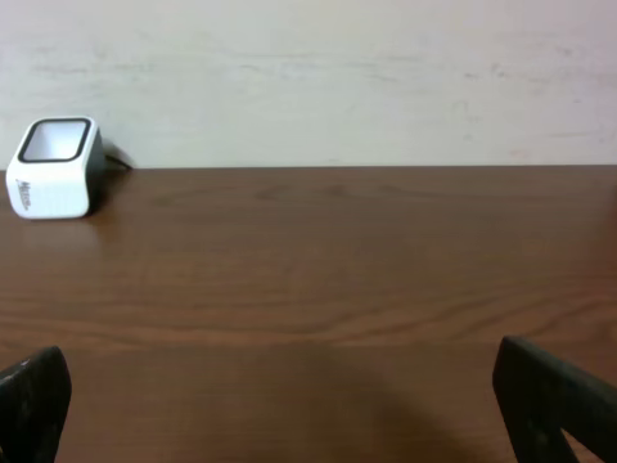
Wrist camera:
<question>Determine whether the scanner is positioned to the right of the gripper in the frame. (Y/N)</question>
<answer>N</answer>
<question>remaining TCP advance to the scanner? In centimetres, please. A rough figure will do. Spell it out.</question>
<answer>thirty-seven centimetres</answer>
